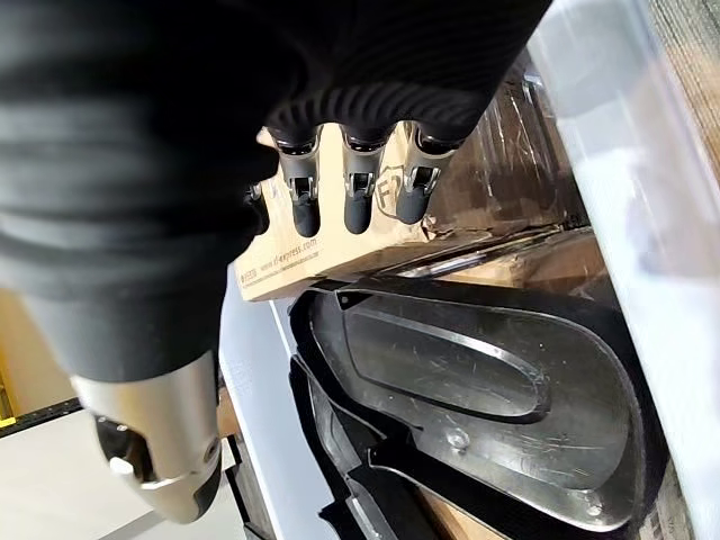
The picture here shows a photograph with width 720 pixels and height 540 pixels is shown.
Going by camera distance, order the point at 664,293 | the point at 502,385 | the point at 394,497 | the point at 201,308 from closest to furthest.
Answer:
the point at 201,308, the point at 664,293, the point at 502,385, the point at 394,497

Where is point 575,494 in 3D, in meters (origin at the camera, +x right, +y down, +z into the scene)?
(0.138, 0.124, 0.210)

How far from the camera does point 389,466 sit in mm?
295

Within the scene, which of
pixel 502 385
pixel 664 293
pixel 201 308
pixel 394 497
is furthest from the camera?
pixel 394 497

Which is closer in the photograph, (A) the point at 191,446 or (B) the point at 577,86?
(A) the point at 191,446

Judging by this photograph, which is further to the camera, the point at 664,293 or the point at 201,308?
the point at 664,293

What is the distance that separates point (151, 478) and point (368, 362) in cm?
27.2

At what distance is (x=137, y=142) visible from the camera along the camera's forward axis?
0.144ft

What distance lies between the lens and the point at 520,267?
8.48 inches

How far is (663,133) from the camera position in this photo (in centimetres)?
12.6

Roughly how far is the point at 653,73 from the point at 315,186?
0.131 m

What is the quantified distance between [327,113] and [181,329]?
5.8 cm

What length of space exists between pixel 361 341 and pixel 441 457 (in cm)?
11.7

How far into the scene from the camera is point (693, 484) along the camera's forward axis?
132mm

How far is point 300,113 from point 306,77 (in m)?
0.026

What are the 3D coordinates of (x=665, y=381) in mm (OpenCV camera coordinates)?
(123, 37, 135)

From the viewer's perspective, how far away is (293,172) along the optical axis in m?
0.145

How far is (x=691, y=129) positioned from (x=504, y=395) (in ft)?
0.553

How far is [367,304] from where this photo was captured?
1.019ft

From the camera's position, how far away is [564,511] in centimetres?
21.9

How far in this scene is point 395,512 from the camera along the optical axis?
0.316m

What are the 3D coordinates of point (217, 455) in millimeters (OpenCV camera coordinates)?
(-30, 40, 83)

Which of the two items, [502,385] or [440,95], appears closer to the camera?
[440,95]
